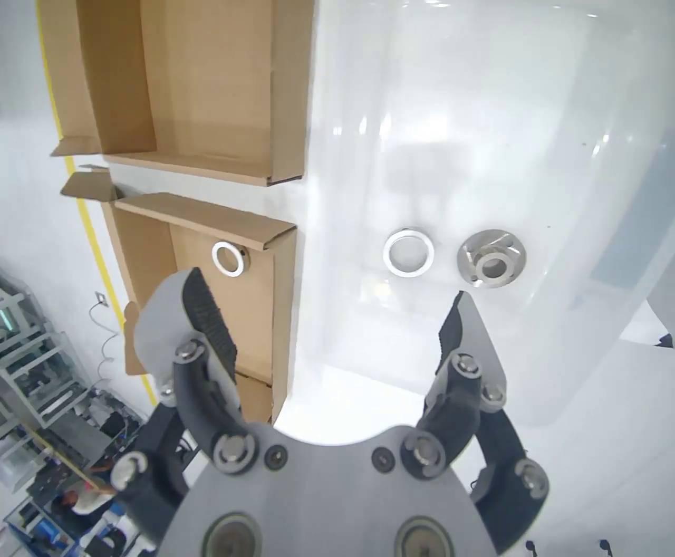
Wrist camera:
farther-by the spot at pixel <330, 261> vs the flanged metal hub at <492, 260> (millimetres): 79
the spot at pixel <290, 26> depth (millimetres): 172
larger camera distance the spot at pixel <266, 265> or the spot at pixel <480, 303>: spot at pixel <266, 265>
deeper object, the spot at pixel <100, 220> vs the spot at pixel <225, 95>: spot at pixel <100, 220>
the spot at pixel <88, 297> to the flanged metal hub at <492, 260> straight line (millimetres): 2841
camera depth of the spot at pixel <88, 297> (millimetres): 2029
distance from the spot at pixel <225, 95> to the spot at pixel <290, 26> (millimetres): 111
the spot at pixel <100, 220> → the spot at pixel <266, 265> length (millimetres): 1879
